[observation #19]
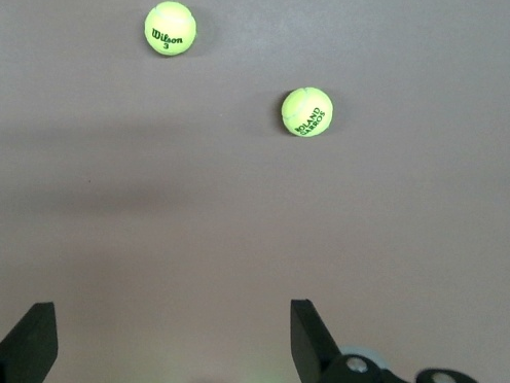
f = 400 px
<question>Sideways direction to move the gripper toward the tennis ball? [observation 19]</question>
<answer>left</answer>
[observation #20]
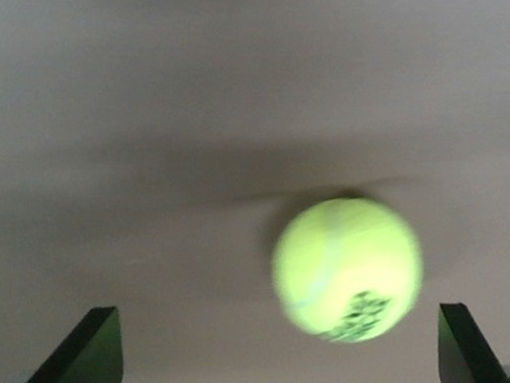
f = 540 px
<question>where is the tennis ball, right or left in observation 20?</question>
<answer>right</answer>
